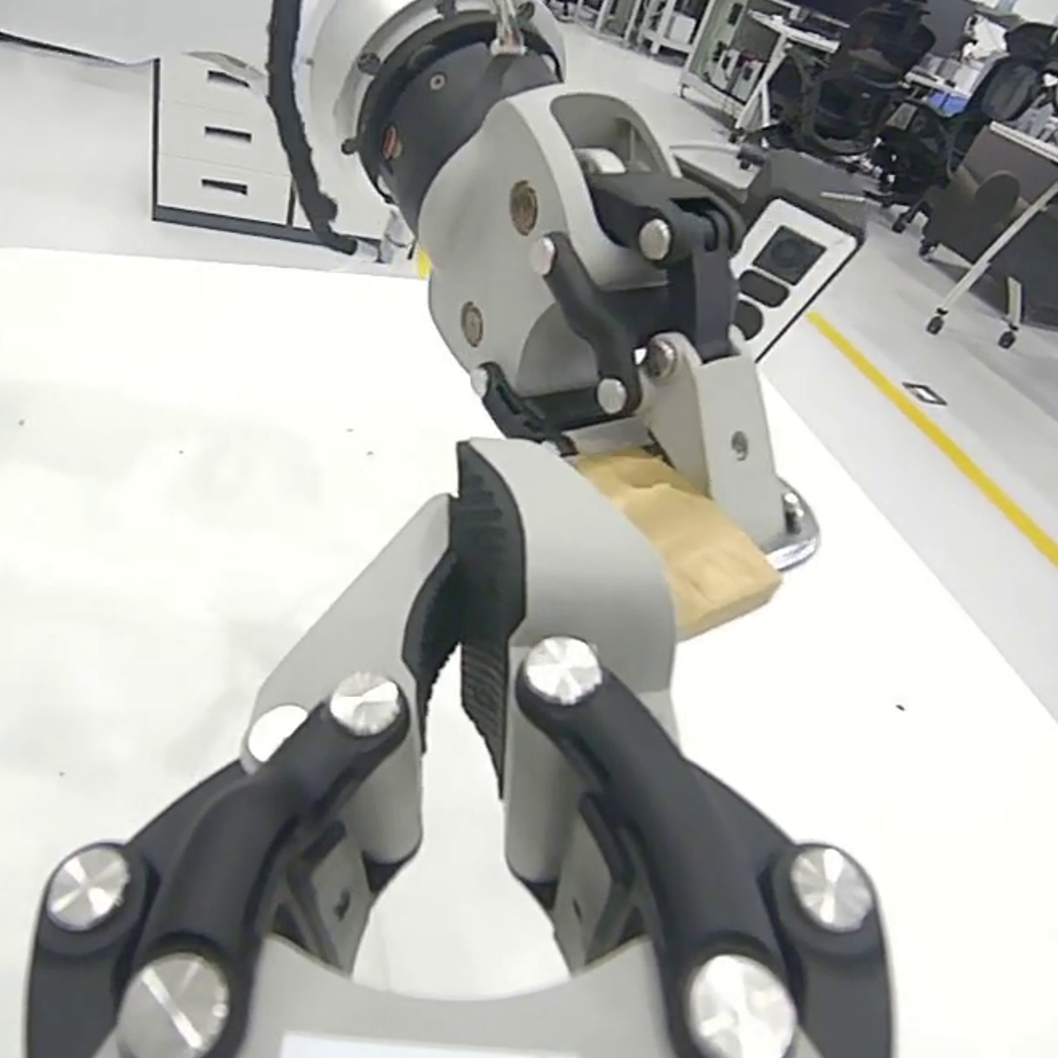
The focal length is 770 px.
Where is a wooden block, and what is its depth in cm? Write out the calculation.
Location: (695, 565)
Opposite edges: (635, 449), (737, 617)
Apparent size = sqrt((737 - 635)**2 + (617 - 449)**2) = 197 px
Physical size ~ 4.0 cm
Depth = focal length * physical size / apparent size = 770 * 4.0 / 197 = 15.6 cm
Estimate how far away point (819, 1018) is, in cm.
6.0
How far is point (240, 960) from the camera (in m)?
0.06
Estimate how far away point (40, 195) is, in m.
2.14
